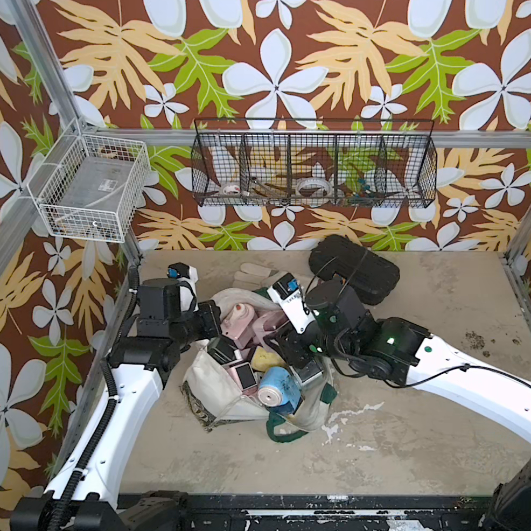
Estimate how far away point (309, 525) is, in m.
0.77
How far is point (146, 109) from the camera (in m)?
0.91
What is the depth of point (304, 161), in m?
0.99
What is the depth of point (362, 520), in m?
0.78
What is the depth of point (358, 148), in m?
0.96
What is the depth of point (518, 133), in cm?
96.7
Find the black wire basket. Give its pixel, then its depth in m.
(244, 161), 0.985 m
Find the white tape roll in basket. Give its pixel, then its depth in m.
(322, 186), 0.996 m
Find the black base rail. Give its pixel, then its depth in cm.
(209, 526), 76.3 cm
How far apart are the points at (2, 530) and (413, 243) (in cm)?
119.1
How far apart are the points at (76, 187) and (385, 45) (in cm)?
72.8
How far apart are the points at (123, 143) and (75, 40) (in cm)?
21.0
